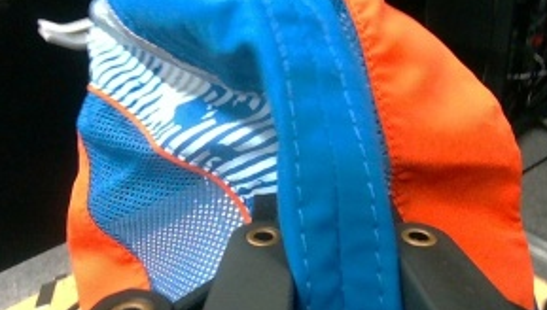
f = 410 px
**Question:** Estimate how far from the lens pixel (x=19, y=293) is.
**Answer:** 1.46 m

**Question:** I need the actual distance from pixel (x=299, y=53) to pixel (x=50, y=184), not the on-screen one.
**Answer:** 1.56 m

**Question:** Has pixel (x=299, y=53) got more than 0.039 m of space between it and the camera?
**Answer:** yes

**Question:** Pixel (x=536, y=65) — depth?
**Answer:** 1.74 m

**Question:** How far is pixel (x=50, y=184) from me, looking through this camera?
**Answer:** 1.42 m

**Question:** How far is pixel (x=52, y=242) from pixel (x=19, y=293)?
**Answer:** 0.20 m

